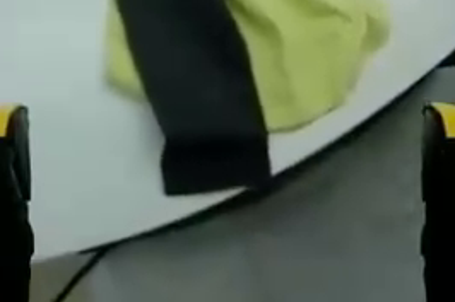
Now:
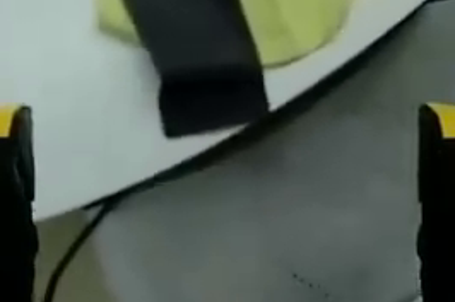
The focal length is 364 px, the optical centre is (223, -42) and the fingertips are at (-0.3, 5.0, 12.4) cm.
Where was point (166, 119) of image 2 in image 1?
[166, 178]
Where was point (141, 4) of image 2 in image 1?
[150, 61]
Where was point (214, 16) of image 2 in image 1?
[223, 78]
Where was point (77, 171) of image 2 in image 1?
[76, 217]
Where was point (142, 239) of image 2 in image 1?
[135, 286]
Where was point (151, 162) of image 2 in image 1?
[148, 217]
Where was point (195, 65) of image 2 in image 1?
[201, 128]
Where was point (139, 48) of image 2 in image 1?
[145, 105]
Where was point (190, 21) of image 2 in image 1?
[198, 83]
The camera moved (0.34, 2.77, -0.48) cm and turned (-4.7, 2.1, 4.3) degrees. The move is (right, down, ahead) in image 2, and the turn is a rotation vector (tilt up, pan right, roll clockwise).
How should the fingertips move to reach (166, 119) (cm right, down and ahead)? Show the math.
Same point in image 1: (166, 178)
Lens distortion: too large to triangulate
Depth by eye ~ 25.3 cm
Right of the camera ~ -4.3 cm
Down from the camera ~ 12.2 cm
Offset = (right, down, depth) - fingertips = (-4.3, 12.2, 25.3) - (-0.3, 5.0, 12.4) = (-4.0, 7.2, 12.9) cm
Between the fingers? no
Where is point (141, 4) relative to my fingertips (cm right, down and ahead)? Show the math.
Same point in image 1: (150, 61)
Lens distortion: too large to triangulate
Depth by eye ~ 29.1 cm
Right of the camera ~ -6.7 cm
Down from the camera ~ 3.8 cm
Offset = (right, down, depth) - fingertips = (-6.7, 3.8, 29.1) - (-0.3, 5.0, 12.4) = (-6.4, -1.2, 16.7) cm
Between the fingers? no
